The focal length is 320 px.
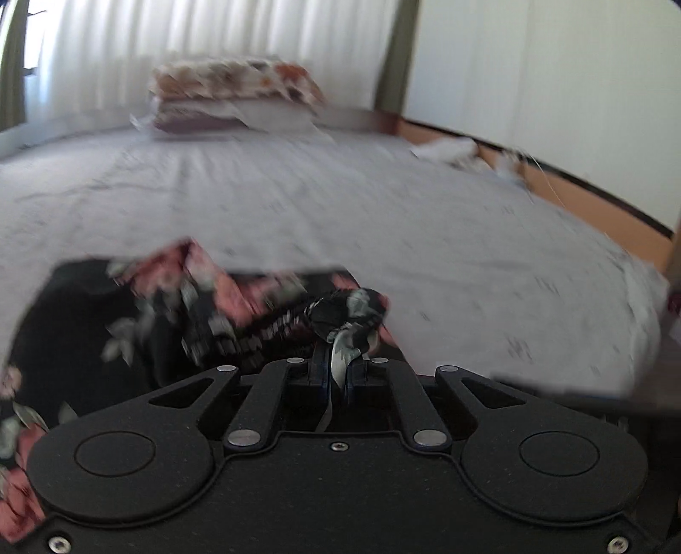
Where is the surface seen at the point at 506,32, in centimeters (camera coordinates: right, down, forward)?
(72.3, -102.0, 94.6)

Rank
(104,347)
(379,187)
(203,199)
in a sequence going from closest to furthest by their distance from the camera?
1. (104,347)
2. (203,199)
3. (379,187)

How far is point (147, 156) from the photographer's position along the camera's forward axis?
2.531ft

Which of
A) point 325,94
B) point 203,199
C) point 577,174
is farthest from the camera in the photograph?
point 325,94

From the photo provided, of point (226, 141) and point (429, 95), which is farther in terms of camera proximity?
point (429, 95)

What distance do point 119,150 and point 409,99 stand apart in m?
1.50

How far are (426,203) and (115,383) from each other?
0.66 m

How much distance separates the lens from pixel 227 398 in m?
0.08

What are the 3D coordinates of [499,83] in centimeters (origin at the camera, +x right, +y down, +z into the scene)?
(68.2, -79.2, 106.9)

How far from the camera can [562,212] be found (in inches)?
33.85

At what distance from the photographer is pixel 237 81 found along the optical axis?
3.336 feet

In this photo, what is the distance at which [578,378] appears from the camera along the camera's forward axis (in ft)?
0.80

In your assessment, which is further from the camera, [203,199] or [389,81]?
[389,81]

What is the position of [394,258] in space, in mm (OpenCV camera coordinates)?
(72, -12, 417)

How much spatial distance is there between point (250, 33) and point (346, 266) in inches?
61.25

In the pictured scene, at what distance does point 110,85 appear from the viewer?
1075mm

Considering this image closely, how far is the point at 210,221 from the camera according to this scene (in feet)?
1.42

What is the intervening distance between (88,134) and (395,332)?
5.856ft

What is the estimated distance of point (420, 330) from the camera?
0.29m

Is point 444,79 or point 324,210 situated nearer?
point 324,210

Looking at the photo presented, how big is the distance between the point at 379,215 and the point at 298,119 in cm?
85.3

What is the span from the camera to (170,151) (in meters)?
0.83

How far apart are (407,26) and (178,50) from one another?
129.8 centimetres
